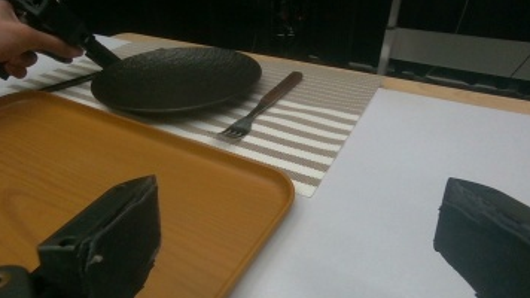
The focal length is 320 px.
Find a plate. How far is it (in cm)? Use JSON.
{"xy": [177, 79], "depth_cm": 43.0}
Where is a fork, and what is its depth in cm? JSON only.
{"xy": [240, 128], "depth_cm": 34.1}
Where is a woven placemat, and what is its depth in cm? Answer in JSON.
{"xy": [297, 137], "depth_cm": 32.9}
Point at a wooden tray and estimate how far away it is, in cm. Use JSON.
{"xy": [42, 149], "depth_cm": 31.1}
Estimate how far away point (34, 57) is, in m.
0.394
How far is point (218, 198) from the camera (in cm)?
25.5
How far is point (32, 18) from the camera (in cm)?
37.1
